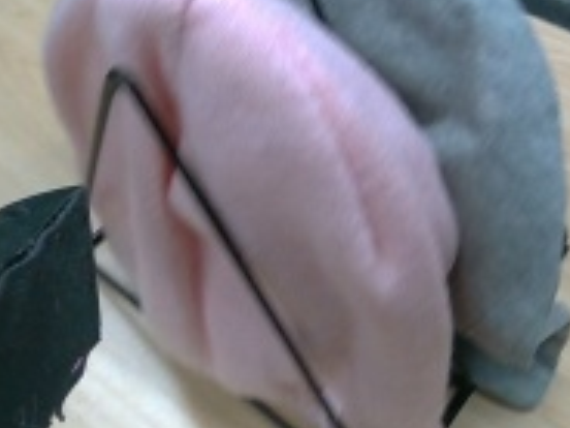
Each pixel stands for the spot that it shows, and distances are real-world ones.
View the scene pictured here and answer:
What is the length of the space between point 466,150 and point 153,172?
92mm

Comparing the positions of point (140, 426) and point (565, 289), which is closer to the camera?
point (140, 426)

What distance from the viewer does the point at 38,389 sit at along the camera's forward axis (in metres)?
0.079

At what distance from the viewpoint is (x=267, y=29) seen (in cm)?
15.3

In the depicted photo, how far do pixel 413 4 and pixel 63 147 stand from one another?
25.5cm

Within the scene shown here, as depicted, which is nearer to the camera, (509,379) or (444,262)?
(444,262)

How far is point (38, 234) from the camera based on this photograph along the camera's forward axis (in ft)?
0.257

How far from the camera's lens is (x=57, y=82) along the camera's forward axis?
0.207 m

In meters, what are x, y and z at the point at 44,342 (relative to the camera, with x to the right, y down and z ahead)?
(-0.028, 0.015, 0.080)

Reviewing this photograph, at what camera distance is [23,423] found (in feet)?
0.251

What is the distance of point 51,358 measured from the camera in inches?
3.24

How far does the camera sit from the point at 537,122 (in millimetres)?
192

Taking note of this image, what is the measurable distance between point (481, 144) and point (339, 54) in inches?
2.18

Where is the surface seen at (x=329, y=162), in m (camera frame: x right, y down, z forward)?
(0.011, -0.012, 0.159)

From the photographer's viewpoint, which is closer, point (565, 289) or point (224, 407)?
point (224, 407)

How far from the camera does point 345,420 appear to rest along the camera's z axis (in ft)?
0.816

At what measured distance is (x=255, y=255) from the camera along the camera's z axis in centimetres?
19.3

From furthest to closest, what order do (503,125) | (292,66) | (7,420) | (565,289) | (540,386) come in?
(565,289) > (540,386) > (503,125) > (292,66) > (7,420)

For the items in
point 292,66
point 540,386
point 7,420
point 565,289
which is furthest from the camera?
point 565,289

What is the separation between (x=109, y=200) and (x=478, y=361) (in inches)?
6.65

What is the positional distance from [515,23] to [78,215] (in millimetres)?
148

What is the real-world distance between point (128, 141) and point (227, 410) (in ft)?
0.492

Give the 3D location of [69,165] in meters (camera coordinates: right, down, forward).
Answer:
(-0.119, -0.027, 0.380)
